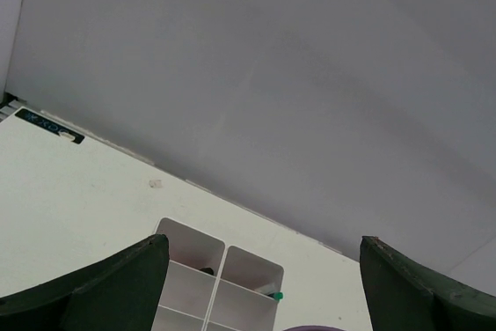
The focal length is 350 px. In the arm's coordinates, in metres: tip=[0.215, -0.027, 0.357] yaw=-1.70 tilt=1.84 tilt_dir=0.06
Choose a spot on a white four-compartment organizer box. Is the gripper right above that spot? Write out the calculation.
White four-compartment organizer box: pixel (202, 304)
Going straight down, the gripper lands: below the picture
Offset right in the picture ≈ 0.068 m
Offset up in the picture ≈ 0.190 m
Picture right, in the arm's axes = (cos(yaw), sin(yaw)) = (cos(-1.70), sin(-1.70)) = (-0.129, -0.992)
Picture up, in the arm's axes = (-sin(yaw), cos(yaw)) = (0.992, -0.129)
Move = offset right · picture right + offset up · picture up = 0.068 · (-0.129, -0.992) + 0.190 · (0.992, -0.129) = (0.180, -0.092) m
New position = tip + move = (0.215, -0.027) + (0.180, -0.092) = (0.395, -0.119) m
Length of the move = √(0.180² + (-0.092)²) = 0.202 m
Lined up (within 0.02 m)? 0.202 ≥ 0.02, so no
